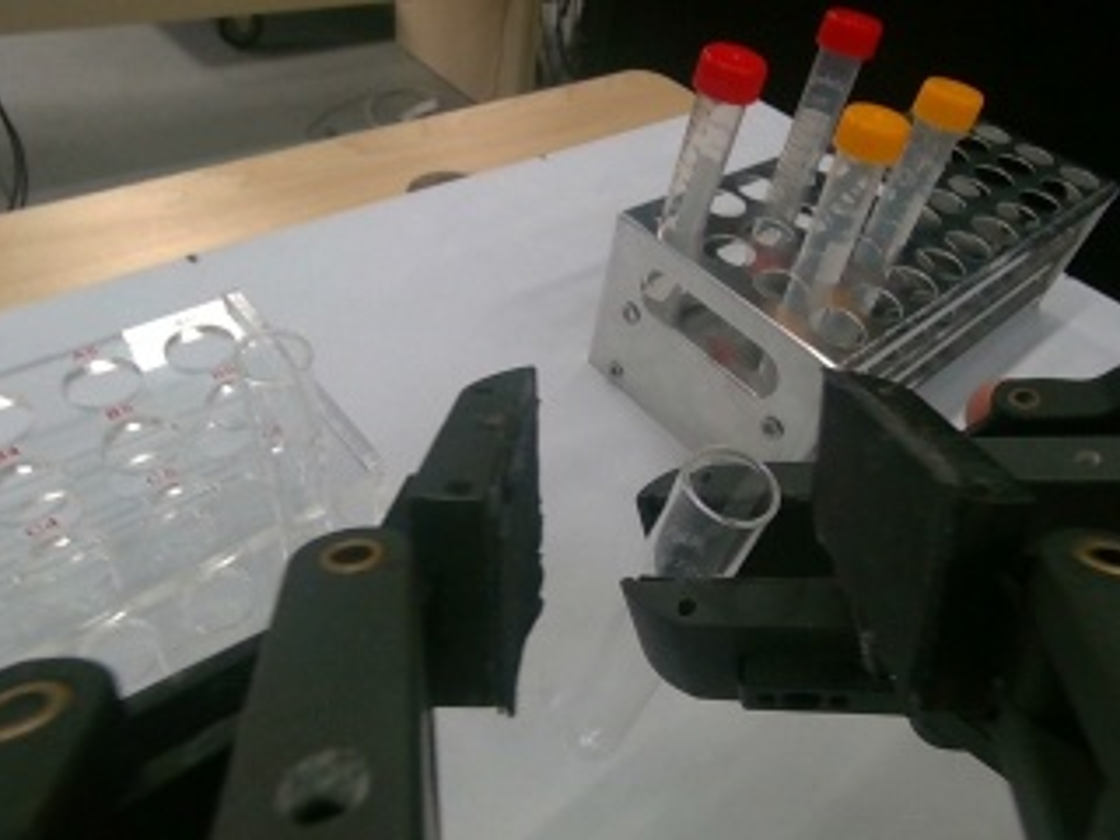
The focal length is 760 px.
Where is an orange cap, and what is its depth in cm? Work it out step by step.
Location: (873, 131)
Edge pixels: (843, 124), (906, 145)
Span in the image = √((906 − 843)² + (145 − 124)²) = 66 px
Physical span ≈ 2.0 cm
Distance = focal length × physical span / span in the image = 760 × 2.0 / 66 = 23.0 cm
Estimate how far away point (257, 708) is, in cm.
5.3
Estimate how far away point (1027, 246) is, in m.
0.310
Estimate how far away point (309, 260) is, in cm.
34.3
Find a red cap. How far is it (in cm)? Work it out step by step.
Location: (733, 68)
Edge pixels: (702, 63), (762, 83)
Span in the image = √((762 − 702)² + (83 − 63)²) = 63 px
Physical span ≈ 1.9 cm
Distance = focal length × physical span / span in the image = 760 × 1.9 / 63 = 22.9 cm
